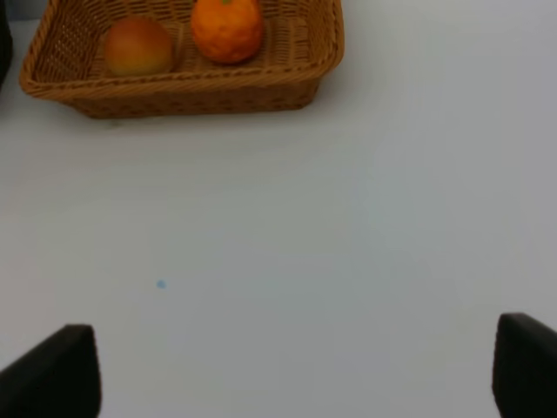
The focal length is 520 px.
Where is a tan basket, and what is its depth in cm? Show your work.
Location: (64, 70)
Opposite edges: (25, 59), (340, 59)
Span in the image = 340 - 25 = 315 px
Actual span ≈ 29.1 cm
Depth = focal length · actual span / span in the image = 520 · 29.1 / 315 = 48.0 cm
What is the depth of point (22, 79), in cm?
47.9
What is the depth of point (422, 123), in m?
0.493
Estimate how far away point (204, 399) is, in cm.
36.6
